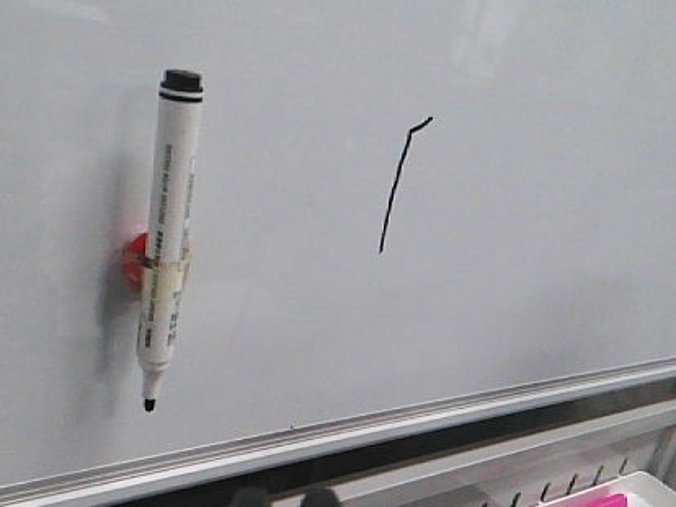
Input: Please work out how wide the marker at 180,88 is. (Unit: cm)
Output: Approximately 1.5 cm.
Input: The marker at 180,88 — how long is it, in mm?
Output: Approximately 134 mm.
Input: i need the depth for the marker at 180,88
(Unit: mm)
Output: Approximately 276 mm.
